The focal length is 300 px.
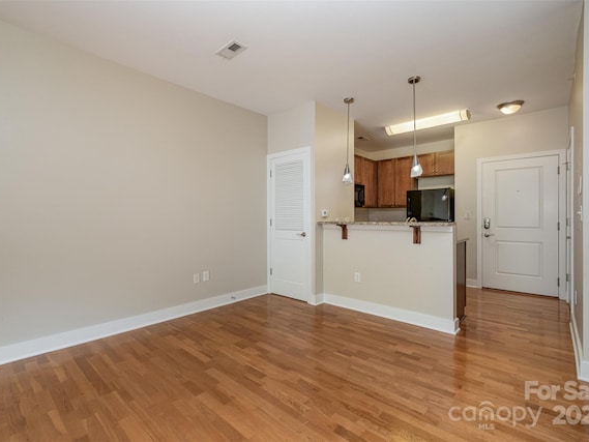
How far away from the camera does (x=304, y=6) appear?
2.15 m

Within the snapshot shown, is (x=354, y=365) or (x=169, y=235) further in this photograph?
(x=169, y=235)

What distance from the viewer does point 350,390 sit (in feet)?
6.38

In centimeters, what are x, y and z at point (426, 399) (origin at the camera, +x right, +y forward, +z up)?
(83, 184, -111)

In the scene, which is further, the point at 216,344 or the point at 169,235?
the point at 169,235

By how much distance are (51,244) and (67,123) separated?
1.09m

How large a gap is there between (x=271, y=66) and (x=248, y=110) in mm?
1281

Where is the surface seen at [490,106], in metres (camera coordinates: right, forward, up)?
(2.65, 3.96, 1.55)

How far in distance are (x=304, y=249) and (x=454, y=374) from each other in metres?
2.28

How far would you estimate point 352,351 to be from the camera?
2.52 m

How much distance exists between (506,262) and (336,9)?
14.1 ft

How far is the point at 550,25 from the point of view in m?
2.32

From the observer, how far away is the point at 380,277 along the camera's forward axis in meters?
3.46

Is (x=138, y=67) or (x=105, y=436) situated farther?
(x=138, y=67)

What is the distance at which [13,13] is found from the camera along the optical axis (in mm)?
2300

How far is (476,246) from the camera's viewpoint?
468 cm

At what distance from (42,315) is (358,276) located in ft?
10.3

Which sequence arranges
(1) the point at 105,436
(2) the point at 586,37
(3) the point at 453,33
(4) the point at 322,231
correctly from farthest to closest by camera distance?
(4) the point at 322,231
(3) the point at 453,33
(2) the point at 586,37
(1) the point at 105,436

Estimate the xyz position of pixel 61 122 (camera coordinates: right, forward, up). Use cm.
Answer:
(-206, 267, 87)

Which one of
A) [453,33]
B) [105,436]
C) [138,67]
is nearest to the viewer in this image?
[105,436]

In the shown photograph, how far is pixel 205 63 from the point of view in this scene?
2.97 meters

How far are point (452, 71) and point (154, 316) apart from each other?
4110mm

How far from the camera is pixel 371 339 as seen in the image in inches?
109
